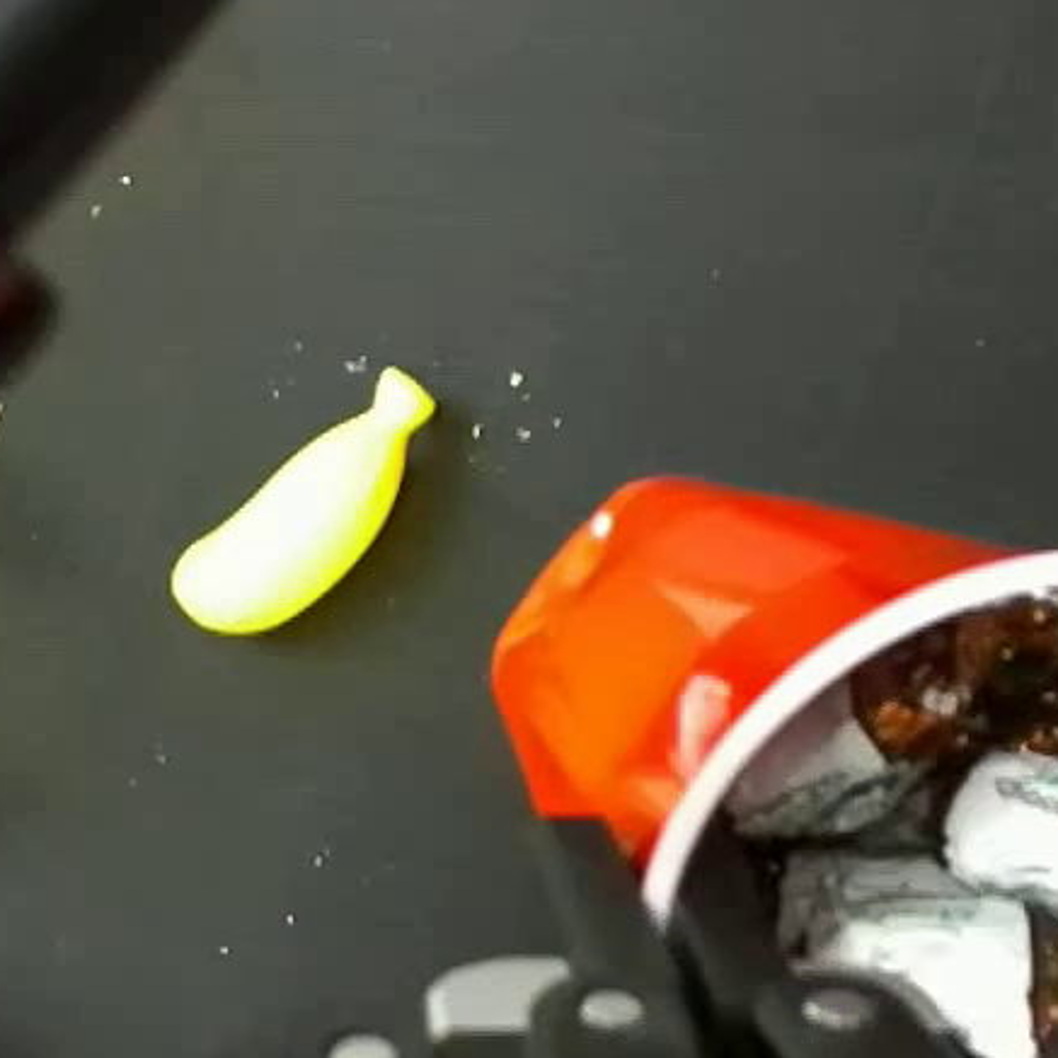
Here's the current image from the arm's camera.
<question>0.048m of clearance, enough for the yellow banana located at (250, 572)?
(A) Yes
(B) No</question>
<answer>(A)</answer>
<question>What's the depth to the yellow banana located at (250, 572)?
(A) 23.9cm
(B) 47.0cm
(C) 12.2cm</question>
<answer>(B)</answer>
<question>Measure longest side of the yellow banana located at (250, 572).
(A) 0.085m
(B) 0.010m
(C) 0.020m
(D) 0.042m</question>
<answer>(A)</answer>
